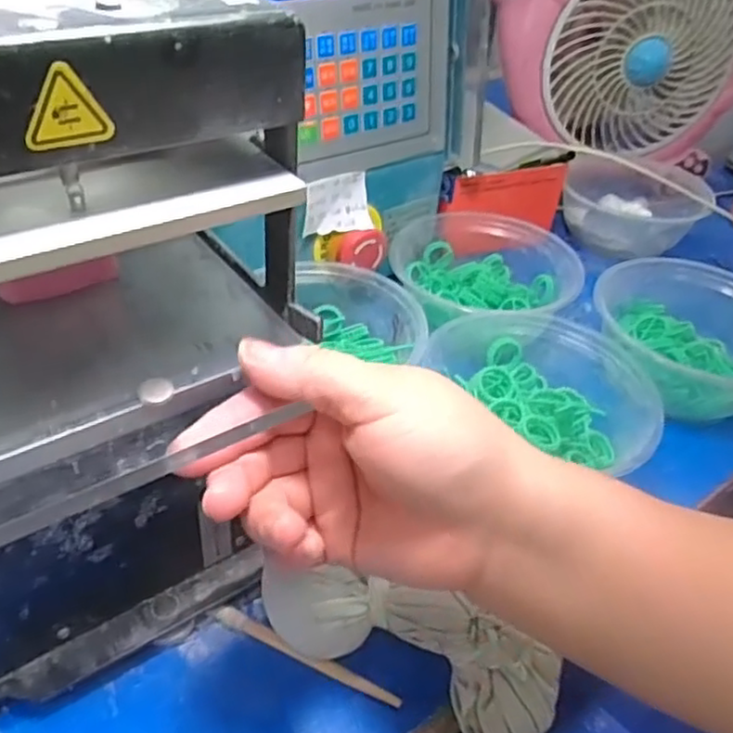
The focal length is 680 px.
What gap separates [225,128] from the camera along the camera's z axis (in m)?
0.20

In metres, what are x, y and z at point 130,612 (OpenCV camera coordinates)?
(-0.108, 0.113, 0.309)

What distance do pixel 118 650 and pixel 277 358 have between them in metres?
0.17

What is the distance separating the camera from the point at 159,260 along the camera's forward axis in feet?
0.94

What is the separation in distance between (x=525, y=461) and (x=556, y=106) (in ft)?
1.67

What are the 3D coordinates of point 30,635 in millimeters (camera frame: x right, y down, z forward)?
(-139, 111, 278)

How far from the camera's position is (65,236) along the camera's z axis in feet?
0.60

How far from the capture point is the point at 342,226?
46.8cm

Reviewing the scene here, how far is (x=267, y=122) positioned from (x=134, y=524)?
0.17 metres

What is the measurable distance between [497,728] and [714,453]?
241mm

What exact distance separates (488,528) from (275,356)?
0.291ft

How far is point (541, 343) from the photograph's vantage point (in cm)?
44.6

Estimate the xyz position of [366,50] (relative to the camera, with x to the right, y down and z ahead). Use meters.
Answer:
(0.000, -0.196, 0.417)

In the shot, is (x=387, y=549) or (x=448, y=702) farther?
(x=448, y=702)

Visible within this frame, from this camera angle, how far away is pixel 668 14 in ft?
1.96

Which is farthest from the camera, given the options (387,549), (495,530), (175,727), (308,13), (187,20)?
(308,13)

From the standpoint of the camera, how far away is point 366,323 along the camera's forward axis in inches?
18.46

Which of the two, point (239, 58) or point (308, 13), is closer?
point (239, 58)

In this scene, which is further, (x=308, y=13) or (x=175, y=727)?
(x=308, y=13)

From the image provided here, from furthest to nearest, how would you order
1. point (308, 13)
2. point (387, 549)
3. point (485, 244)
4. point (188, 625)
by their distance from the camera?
point (485, 244)
point (308, 13)
point (188, 625)
point (387, 549)

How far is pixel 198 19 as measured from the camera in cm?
17.6

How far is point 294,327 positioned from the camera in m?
0.26

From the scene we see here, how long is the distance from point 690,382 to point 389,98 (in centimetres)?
26.8
